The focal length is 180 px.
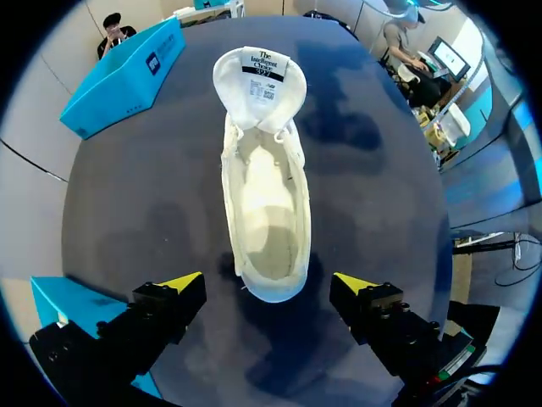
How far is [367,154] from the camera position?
10.45 inches

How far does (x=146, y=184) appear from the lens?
9.98 inches

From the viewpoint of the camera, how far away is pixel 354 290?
7.4cm

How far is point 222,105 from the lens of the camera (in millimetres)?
290

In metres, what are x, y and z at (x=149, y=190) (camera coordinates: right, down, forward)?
(-0.200, -0.029, 0.251)

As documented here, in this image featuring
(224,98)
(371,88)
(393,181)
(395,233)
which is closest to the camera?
(224,98)

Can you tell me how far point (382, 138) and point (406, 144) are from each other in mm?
70

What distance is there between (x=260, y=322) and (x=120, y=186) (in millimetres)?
338

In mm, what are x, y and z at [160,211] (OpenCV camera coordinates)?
(-169, 6, 243)

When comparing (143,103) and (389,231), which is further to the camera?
(143,103)

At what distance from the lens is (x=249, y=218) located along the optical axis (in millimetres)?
218

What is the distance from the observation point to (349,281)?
8.4cm

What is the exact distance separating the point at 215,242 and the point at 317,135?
22.9 cm

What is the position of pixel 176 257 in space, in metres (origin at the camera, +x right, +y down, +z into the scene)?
(-0.134, 0.071, 0.228)

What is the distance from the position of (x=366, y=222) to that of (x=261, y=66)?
0.785 feet

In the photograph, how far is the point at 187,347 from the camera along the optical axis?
0.637ft

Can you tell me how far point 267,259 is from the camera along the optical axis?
0.699 ft

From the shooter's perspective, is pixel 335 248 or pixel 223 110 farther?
pixel 223 110

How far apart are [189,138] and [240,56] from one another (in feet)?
0.69

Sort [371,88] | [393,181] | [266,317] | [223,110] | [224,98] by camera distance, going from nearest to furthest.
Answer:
1. [224,98]
2. [266,317]
3. [393,181]
4. [223,110]
5. [371,88]

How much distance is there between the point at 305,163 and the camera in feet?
0.85

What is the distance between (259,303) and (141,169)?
0.986ft

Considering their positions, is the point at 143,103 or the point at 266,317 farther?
the point at 143,103
